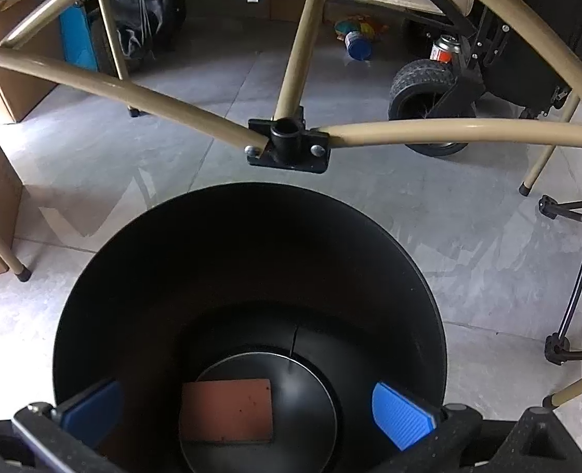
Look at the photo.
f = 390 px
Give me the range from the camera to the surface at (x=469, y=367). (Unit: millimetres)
465 millimetres from the camera.

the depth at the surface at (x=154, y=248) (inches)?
Close to 9.9 inches.

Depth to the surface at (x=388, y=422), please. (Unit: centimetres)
Close to 11.1 centimetres.

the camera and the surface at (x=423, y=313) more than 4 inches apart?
yes

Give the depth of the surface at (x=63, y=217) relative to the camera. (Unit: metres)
It's 0.586 metres away.

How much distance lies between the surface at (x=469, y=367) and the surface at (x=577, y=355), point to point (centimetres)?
That's roughly 19.1 centimetres.

